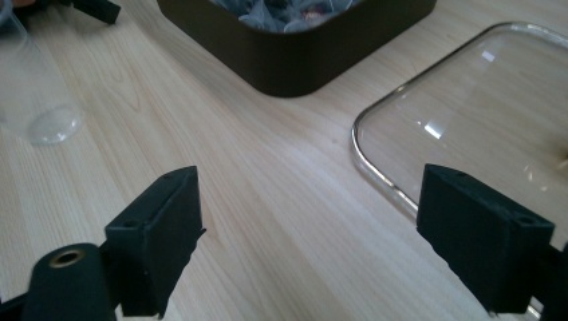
What's the depth of the point at (473, 182) in this frame? (in cm) Answer: 8.2 cm
What distance separates the point at (224, 142) from the camera? (in cm) Answer: 23.2 cm
The point at (46, 141) further away than the point at (375, 171)? True or false? Answer: true
